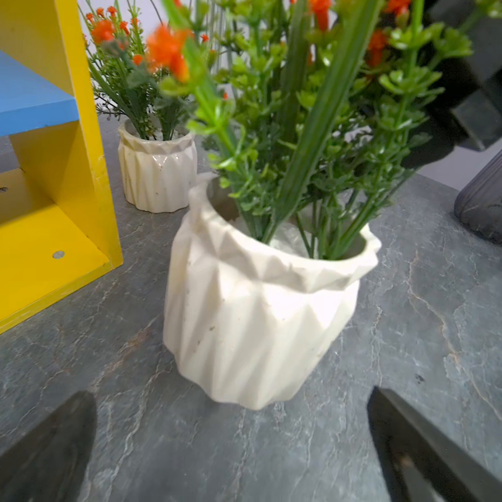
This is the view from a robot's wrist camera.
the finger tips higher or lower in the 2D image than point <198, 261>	Lower
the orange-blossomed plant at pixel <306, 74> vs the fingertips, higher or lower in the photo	Higher
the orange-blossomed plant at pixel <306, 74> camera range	9 centimeters
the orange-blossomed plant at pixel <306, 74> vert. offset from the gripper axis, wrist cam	Up by 9 centimeters
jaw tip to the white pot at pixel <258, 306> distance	4 centimeters
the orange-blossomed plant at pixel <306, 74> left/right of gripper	Right
